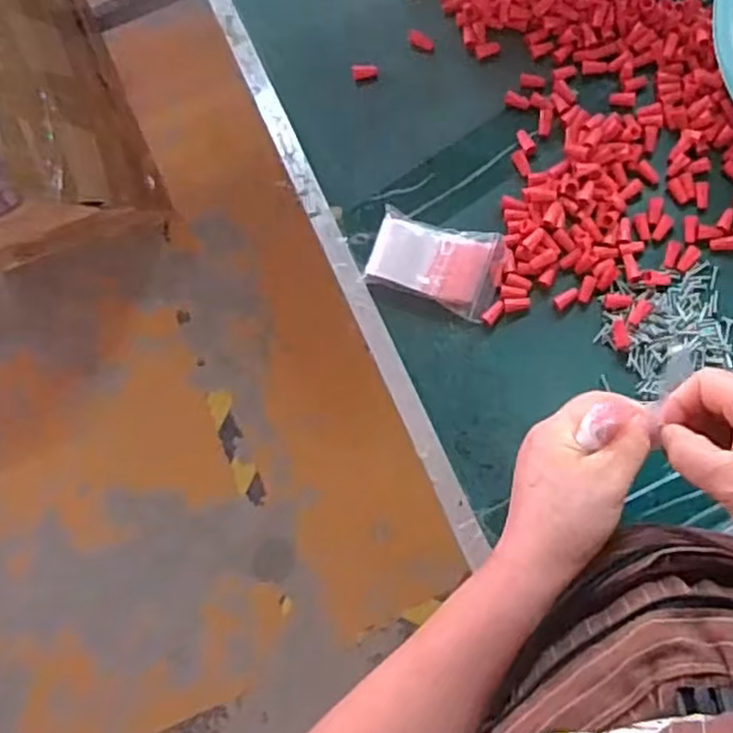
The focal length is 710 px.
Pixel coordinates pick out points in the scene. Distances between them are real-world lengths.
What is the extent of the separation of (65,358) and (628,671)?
1.454m

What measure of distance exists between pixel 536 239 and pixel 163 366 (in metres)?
1.094

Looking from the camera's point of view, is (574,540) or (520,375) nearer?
(574,540)

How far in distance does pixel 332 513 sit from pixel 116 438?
0.481 metres

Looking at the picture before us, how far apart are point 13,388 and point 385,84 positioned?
46.98 inches

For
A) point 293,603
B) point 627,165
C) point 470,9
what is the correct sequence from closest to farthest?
1. point 627,165
2. point 470,9
3. point 293,603

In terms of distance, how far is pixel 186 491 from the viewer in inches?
57.87

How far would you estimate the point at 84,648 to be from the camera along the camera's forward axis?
1.523m

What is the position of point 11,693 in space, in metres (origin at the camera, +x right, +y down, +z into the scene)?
(-0.645, 0.612, 1.573)

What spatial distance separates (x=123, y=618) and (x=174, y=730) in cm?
22.6

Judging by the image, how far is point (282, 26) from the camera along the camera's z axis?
2.277ft

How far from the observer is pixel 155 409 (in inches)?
59.95

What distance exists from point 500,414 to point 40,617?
1.274 meters

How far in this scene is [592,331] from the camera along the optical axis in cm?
56.9

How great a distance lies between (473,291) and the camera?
23.30 inches

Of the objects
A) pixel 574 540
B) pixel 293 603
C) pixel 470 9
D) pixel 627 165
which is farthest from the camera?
pixel 293 603

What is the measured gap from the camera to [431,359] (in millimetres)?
602

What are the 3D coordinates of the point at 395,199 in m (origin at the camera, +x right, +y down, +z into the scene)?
(0.033, -0.152, 0.633)

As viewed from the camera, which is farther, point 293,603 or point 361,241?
point 293,603

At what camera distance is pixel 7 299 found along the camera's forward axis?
5.187ft

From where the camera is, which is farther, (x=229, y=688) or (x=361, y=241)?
(x=229, y=688)

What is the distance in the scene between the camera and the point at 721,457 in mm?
346

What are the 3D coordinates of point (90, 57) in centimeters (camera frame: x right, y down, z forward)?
(-47.3, -56.3, 135.4)
